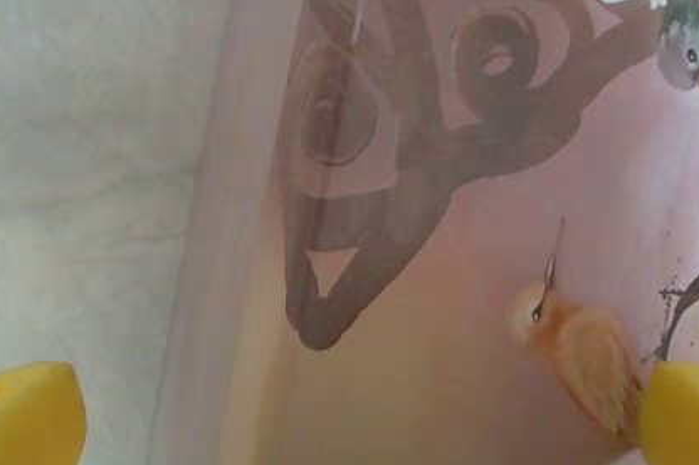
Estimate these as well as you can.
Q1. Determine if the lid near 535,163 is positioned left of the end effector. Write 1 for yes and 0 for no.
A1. 0

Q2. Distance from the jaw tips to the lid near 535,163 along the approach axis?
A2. ~1.0 cm

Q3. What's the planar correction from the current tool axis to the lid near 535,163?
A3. 2.3 cm right; 3.2 cm up

